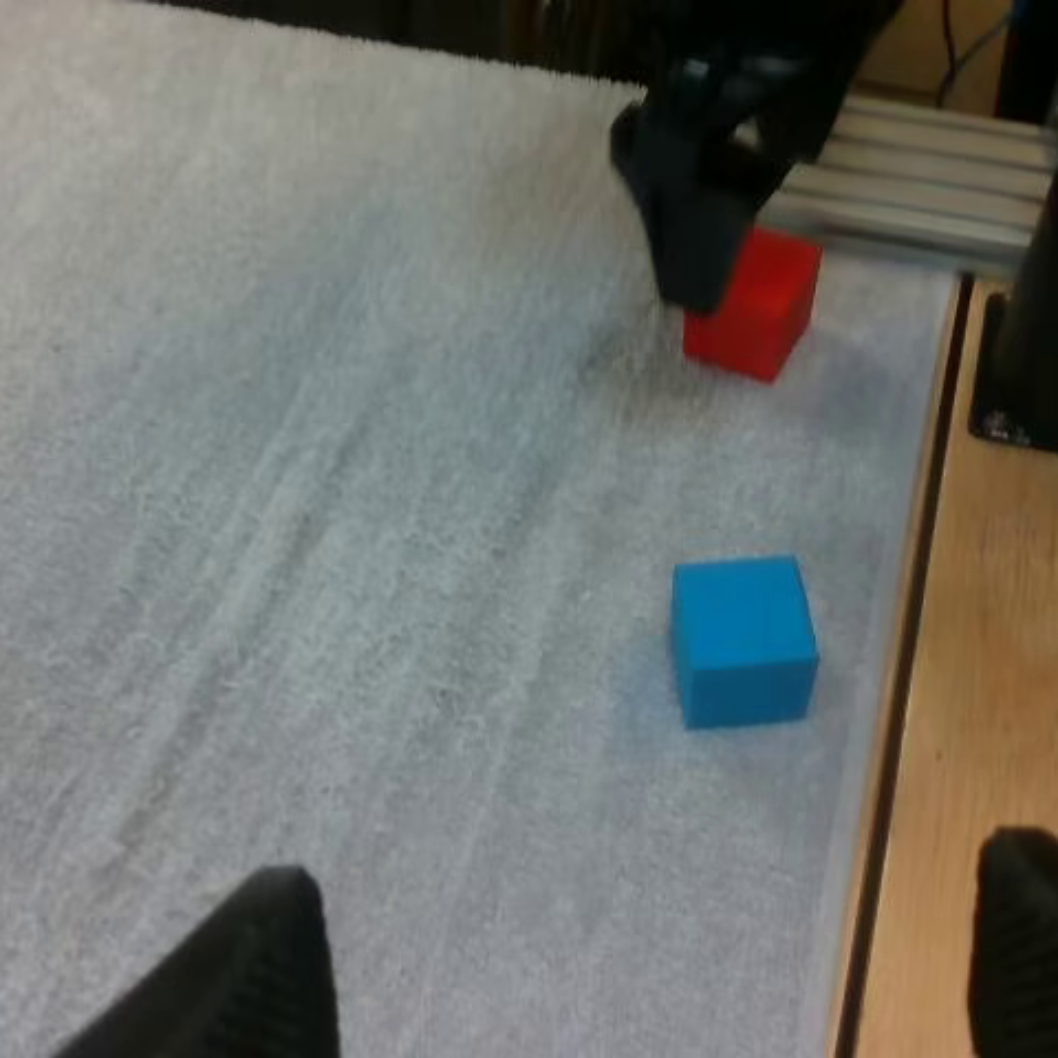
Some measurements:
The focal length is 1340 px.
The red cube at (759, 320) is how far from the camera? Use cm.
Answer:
51.2 cm
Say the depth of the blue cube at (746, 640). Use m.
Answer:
0.421 m
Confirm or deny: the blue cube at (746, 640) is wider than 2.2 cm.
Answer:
yes
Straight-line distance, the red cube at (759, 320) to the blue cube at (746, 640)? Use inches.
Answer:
5.8 in
